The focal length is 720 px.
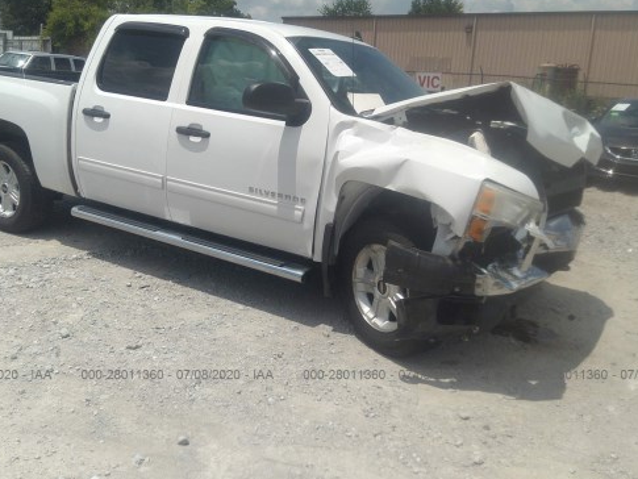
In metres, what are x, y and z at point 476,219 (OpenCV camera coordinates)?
(0.84, -0.11, 3.87)

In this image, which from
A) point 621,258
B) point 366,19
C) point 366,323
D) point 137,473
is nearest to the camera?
point 137,473

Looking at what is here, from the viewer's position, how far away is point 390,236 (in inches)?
170

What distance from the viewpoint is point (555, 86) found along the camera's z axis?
2322 centimetres

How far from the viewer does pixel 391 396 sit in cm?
406

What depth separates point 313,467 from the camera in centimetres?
336

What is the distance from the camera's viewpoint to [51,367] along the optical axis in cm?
413

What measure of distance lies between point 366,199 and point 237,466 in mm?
1842

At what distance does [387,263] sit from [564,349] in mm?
1614

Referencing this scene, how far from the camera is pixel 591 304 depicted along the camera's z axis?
18.7ft

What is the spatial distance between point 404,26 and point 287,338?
30.9m

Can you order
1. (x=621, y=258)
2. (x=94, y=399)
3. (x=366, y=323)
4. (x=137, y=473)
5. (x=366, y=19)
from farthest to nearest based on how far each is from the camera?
(x=366, y=19), (x=621, y=258), (x=366, y=323), (x=94, y=399), (x=137, y=473)

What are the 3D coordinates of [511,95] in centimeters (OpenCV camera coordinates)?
(121, -91, 456)

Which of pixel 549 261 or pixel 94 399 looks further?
pixel 549 261

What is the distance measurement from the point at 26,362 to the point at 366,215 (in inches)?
87.1

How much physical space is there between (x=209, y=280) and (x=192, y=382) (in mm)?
1649

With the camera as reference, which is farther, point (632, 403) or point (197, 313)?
point (197, 313)

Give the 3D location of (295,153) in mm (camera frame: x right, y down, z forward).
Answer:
(-153, -555, 4606)

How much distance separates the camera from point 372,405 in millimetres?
3951

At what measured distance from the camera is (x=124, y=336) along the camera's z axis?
4.58 metres

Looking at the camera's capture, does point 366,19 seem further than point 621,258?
Yes

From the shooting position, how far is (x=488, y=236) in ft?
13.5

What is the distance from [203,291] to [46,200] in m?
1.98
